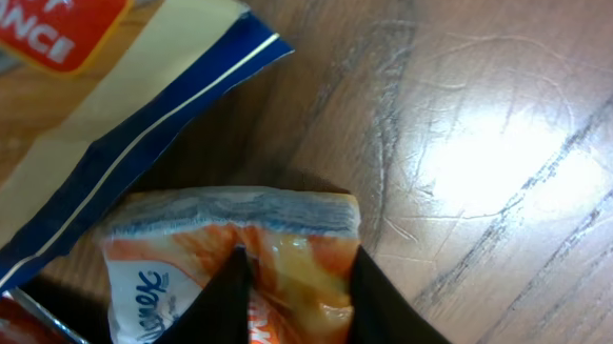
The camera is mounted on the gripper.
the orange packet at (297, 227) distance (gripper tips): 2.3 cm
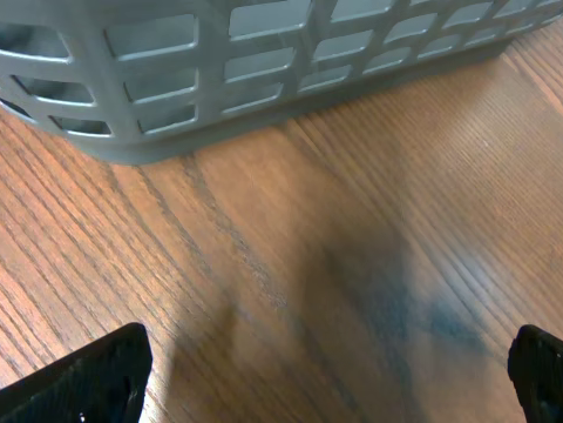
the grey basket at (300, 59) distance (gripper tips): 11.1 cm
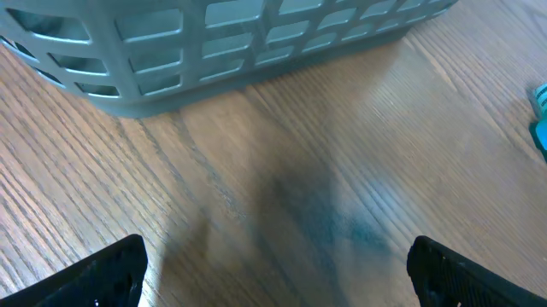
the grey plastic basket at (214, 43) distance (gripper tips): 10.7 cm
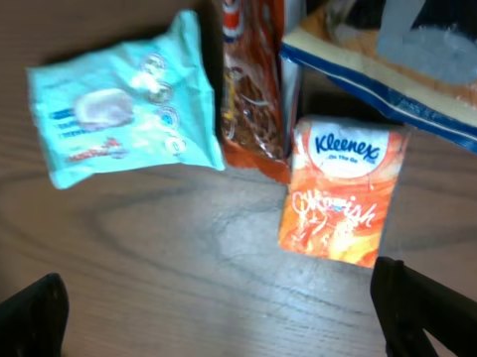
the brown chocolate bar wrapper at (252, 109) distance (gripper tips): 9.4 cm
